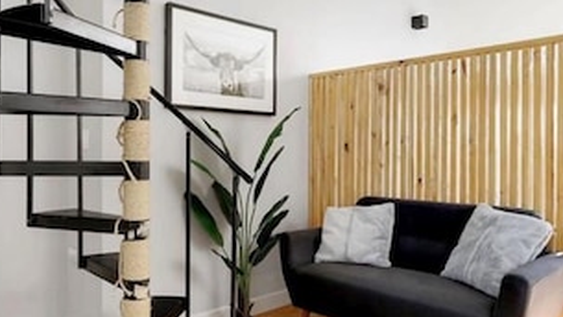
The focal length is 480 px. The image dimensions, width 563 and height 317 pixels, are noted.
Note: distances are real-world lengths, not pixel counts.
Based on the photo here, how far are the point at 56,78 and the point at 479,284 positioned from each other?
2.59 meters

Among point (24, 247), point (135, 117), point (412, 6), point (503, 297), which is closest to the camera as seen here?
point (135, 117)

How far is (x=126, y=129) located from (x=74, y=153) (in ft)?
3.84

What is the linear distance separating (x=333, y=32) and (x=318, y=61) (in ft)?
1.06

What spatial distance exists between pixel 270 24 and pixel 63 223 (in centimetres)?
234

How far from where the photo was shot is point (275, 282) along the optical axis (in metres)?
3.72

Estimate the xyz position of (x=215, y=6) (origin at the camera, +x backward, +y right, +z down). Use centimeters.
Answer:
(-318, -46, -104)

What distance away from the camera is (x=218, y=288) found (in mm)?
3300

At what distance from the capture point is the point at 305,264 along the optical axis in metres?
3.13

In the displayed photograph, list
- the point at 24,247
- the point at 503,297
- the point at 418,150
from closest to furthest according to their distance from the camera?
the point at 503,297 < the point at 24,247 < the point at 418,150

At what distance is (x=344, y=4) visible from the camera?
13.7 ft

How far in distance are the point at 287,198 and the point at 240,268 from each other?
0.65m

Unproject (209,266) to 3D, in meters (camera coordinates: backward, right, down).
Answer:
(-3.24, -0.50, 0.71)

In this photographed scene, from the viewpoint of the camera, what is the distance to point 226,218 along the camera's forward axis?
10.8ft

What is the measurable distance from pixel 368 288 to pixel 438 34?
3453 millimetres

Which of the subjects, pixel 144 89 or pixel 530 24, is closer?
pixel 144 89

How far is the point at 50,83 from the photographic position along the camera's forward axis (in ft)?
8.90

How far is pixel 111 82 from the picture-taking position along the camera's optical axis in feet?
8.37

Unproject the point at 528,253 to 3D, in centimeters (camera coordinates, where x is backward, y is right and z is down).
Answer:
(-253, 119, 45)

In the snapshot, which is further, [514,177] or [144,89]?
[514,177]

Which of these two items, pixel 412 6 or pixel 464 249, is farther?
pixel 412 6

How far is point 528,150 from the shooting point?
2.82 metres

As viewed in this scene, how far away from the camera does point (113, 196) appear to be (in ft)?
8.51
